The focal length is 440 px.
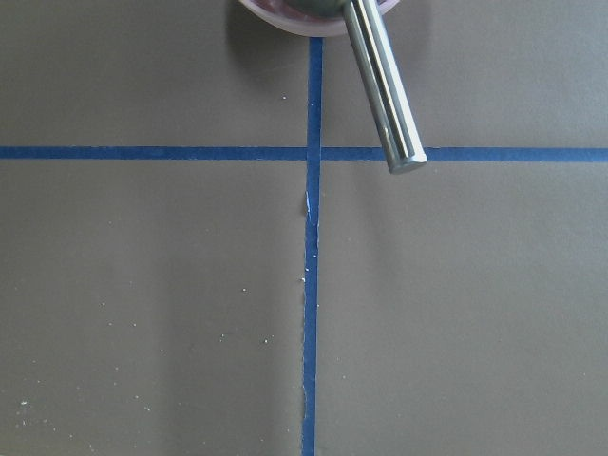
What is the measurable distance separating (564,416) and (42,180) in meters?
0.442

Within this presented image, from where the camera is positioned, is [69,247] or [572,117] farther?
[69,247]

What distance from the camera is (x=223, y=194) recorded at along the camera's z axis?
33.7 cm

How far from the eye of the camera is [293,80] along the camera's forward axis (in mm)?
330

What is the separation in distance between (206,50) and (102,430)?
12.30 inches

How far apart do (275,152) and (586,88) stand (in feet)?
0.761

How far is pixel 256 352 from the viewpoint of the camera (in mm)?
341

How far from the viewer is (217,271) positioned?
0.340m

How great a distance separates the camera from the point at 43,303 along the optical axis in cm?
35.1

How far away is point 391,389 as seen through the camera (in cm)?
33.5

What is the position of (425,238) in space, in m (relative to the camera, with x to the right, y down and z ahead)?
(0.091, 0.009, 0.329)

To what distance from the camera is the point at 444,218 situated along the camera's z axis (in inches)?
12.89

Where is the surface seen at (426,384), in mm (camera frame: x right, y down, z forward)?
(93, 120, 334)

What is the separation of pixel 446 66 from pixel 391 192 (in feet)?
0.330

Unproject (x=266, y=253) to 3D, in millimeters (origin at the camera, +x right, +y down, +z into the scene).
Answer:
(-29, 21, 337)

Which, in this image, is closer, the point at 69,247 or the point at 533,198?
the point at 533,198

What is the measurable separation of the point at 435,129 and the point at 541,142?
7.7 cm

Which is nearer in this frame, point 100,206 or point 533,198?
point 533,198

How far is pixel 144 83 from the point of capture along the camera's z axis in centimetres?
33.7

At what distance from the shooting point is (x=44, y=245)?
1.144 ft

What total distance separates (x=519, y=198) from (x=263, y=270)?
0.198m
